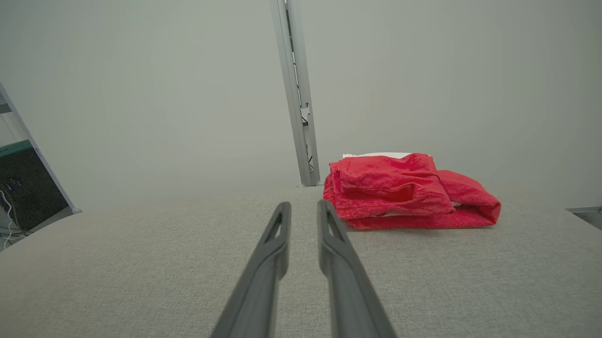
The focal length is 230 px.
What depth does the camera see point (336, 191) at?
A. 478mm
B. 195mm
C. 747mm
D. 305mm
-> D
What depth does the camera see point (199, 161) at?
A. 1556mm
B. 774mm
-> B
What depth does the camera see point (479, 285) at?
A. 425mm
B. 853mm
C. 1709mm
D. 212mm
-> D
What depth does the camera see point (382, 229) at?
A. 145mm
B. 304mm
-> B
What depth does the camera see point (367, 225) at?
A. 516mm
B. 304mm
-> B
